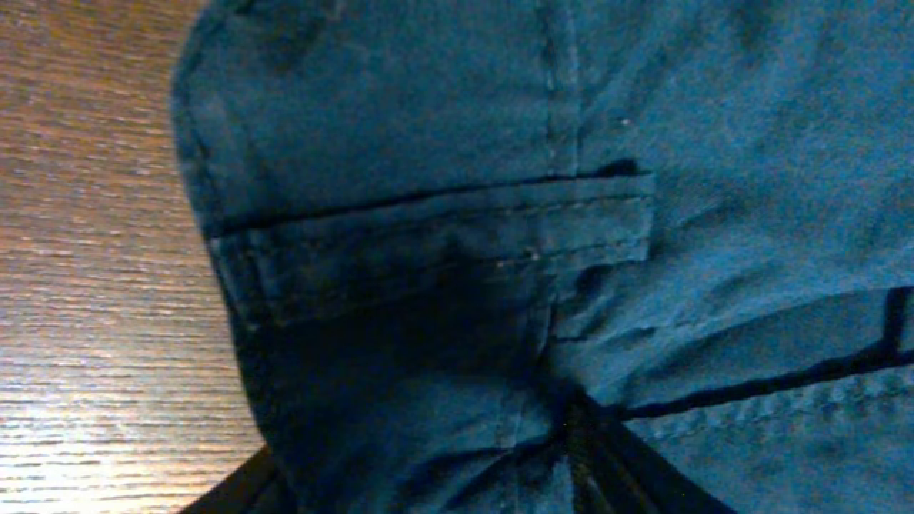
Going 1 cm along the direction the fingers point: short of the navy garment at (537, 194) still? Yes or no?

Yes.

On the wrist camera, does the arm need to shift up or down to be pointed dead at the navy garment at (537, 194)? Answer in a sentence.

Move the hand up.

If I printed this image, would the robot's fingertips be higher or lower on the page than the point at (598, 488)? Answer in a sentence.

The robot's fingertips are higher in the image.

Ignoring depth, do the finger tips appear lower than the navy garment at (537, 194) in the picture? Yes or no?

Yes.

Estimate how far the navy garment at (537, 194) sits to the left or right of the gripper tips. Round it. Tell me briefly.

2 cm right or so.

